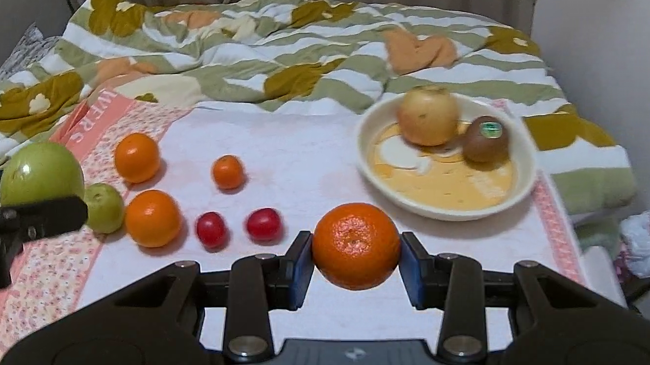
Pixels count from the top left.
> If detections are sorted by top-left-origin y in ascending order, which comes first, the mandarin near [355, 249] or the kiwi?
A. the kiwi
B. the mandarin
A
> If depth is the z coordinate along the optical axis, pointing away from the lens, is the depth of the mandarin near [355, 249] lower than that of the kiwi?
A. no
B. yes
B
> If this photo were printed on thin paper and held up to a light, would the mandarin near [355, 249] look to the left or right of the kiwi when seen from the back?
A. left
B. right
B
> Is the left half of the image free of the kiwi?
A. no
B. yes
B
